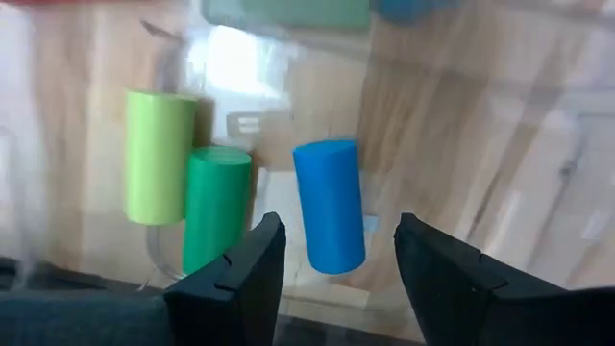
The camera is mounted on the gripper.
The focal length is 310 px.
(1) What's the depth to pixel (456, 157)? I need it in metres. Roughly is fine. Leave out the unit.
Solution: 0.17
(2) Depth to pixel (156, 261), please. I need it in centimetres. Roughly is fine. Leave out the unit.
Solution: 19
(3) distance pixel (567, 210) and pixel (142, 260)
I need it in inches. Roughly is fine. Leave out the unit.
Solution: 10
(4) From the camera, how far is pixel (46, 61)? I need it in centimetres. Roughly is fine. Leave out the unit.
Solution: 15
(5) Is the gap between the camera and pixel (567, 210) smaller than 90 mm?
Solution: no
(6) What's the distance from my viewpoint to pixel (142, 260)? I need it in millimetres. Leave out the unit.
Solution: 188
